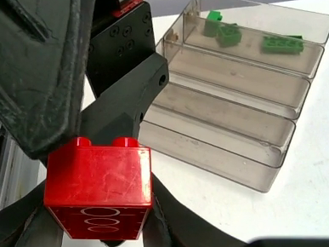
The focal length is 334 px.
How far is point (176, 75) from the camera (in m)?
0.567
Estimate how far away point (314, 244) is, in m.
0.034
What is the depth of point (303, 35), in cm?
57.0
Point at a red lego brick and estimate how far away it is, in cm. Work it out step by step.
Pixel: (98, 188)
Edges: (45, 189), (151, 189)
Span in pixels = 151 - 45 = 106 px
Actual span ≈ 3.1 cm
Depth = focal length * actual span / span in pixels = 334 * 3.1 / 106 = 9.8 cm
